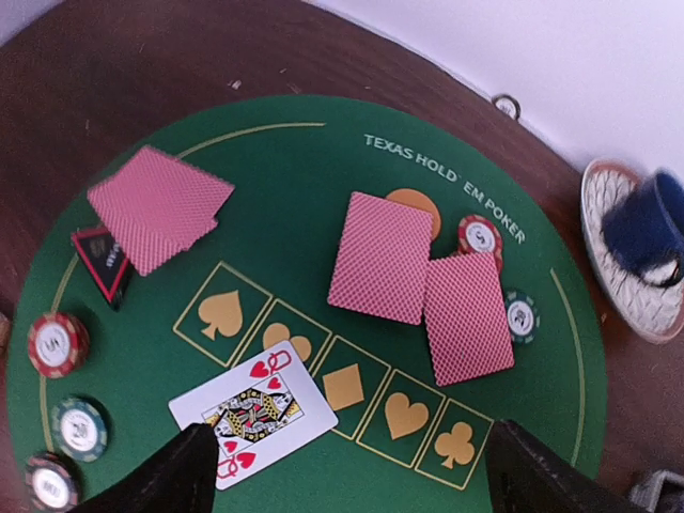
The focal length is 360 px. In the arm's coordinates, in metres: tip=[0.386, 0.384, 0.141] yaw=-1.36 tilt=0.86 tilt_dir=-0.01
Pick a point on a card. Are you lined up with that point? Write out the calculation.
Card: pixel (267, 401)
Going straight down, the gripper lands at: (302, 424)
Error right in the image ≈ -0.023 m
Error up in the image ≈ 0.014 m
Image right, in the arm's axes = (cos(yaw), sin(yaw)) = (cos(-1.36), sin(-1.36)) = (0.209, -0.978)
Image up, in the arm's axes = (-sin(yaw), cos(yaw)) = (0.978, 0.209)
Move = error right × image right + error up × image up = -0.023 × (0.209, -0.978) + 0.014 × (0.978, 0.209) = (0.009, 0.025) m
Goal = tip + move = (0.386, 0.384) + (0.009, 0.025) = (0.395, 0.409) m
Length of the move = √(0.009² + 0.025²) = 0.027 m
Lined up (within 0.02 m)? 0.027 ≥ 0.02, so no
